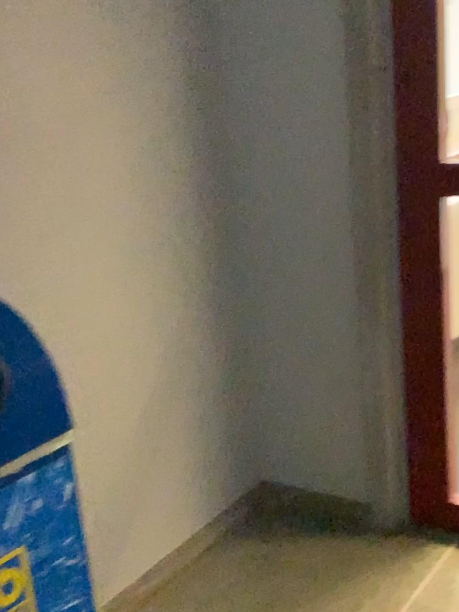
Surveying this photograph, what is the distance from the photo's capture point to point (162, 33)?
247 centimetres

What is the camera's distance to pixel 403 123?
93.8 inches

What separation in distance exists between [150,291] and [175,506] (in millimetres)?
654

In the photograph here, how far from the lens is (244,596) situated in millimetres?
2499

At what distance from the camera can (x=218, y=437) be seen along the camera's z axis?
284 centimetres

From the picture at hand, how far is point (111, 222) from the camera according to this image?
2.36m

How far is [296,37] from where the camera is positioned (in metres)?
2.47

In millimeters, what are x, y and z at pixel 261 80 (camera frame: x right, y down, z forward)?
(91, -629, 2563)

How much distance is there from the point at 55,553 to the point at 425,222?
137 centimetres

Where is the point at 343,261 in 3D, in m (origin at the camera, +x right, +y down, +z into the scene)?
(0.32, -0.13, 2.60)

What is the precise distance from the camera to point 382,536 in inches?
108

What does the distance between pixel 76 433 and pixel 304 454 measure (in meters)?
0.83

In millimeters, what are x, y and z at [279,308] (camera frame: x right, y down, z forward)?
(149, 8, 2753)

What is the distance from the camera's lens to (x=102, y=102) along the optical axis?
229 centimetres

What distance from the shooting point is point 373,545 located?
2.70 metres

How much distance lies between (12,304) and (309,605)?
44.0 inches
